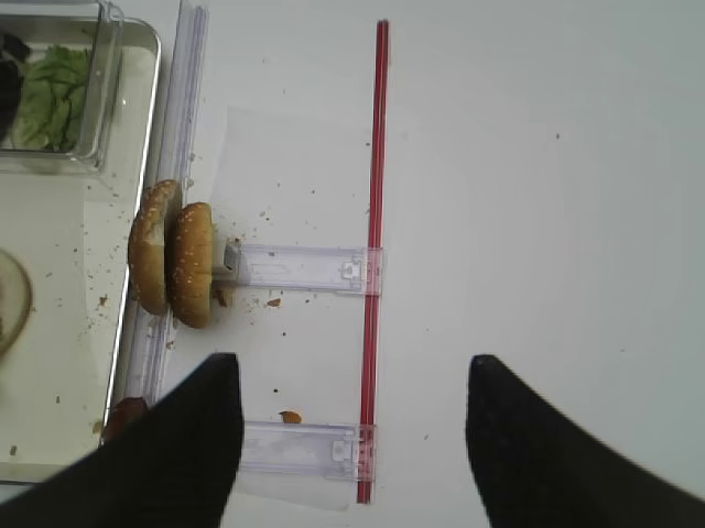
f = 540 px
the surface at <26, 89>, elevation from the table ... 0.8 in
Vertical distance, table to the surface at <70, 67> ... 0.7 in
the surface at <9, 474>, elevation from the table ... 0.7 in
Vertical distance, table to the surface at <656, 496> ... 13.9 in
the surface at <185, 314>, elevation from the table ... 2.2 in
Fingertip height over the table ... 11.9 in
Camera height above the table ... 16.7 in
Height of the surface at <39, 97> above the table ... 0.7 in
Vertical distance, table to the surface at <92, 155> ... 0.7 in
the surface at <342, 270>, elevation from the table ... 0.0 in
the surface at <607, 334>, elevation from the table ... 0.0 in
